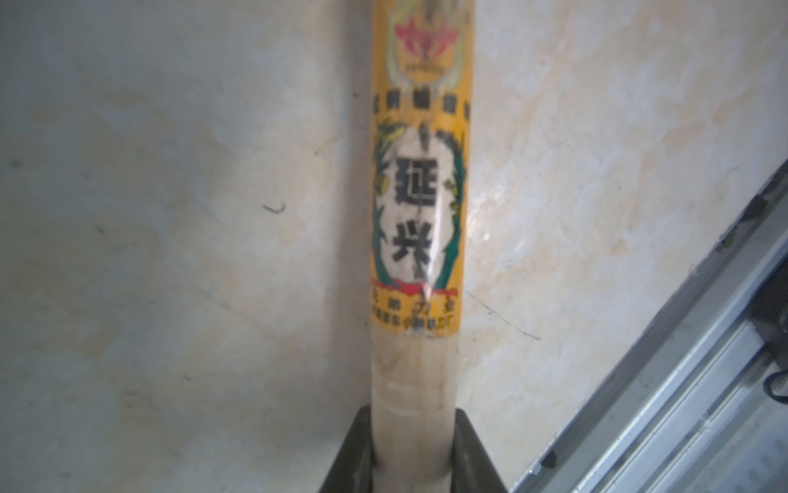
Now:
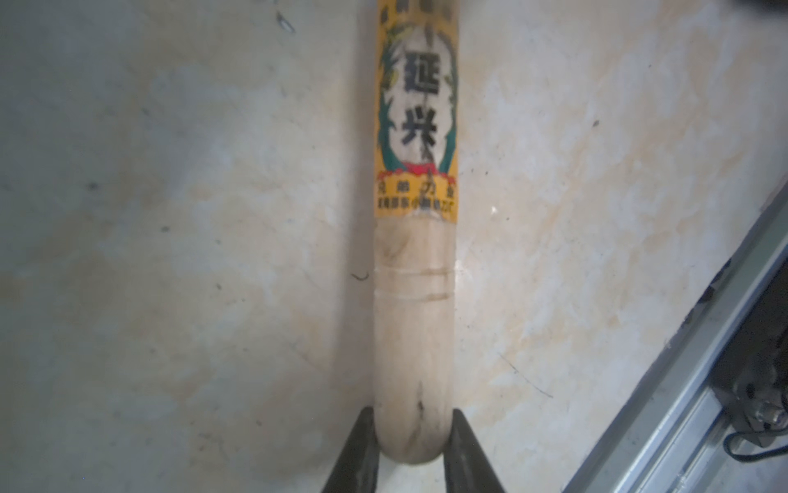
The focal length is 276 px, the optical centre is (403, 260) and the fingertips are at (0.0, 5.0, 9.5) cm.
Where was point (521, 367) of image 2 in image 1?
[497, 307]
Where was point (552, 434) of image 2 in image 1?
[541, 380]
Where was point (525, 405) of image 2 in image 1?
[505, 349]
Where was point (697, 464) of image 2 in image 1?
[727, 406]
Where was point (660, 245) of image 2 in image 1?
[687, 142]
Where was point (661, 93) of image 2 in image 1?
out of view
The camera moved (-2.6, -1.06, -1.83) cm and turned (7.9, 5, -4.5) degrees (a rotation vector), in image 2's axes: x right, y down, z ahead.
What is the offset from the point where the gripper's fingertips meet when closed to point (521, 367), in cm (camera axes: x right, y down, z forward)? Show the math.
In image 1: (497, 307)
Lens distortion: small
Corrected for the turn = (497, 307) rotated by (-7.9, -5, 4.5) degrees = (468, 352)
Shift in x = 468 − 521 = -53 px
Pixels from centre = 468 − 403 = 65 px
Depth = (focal length × move right − pixels from centre × move ahead) ÷ shift = (276 × (-2.6) − 65 × (-1.83)) ÷ (-53) = (-717.6 − (-118.95)) ÷ (-53) = -598.65 ÷ (-53) = 11.3 cm
Right of the camera ≈ 4.8 cm
Down from the camera ≈ 4.1 cm
Offset = (right, down, depth) − fingertips = (4.8, 4.1, 11.3) − (0.0, 5.0, 9.5) = (4.8, -0.9, 1.8) cm
Between the fingers? no
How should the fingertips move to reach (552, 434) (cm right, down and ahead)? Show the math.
In image 1: (541, 380)
Lens distortion: small
Corrected for the turn = (541, 380) rotated by (-7.9, -5, 4.5) degrees = (510, 433)
Shift in x = 510 − 552 = -42 px
Pixels from centre = 510 − 403 = 107 px
Depth = (focal length × move right − pixels from centre × move ahead) ÷ shift = (276 × (-2.6) − 107 × (-1.83)) ÷ (-42) = (-717.6 − (-195.81)) ÷ (-42) = -521.79 ÷ (-42) = 12.4 cm
Right of the camera ≈ 6.7 cm
Down from the camera ≈ 7.3 cm
Offset = (right, down, depth) − fingertips = (6.7, 7.3, 12.4) − (0.0, 5.0, 9.5) = (6.7, 2.3, 2.9) cm
Between the fingers? no
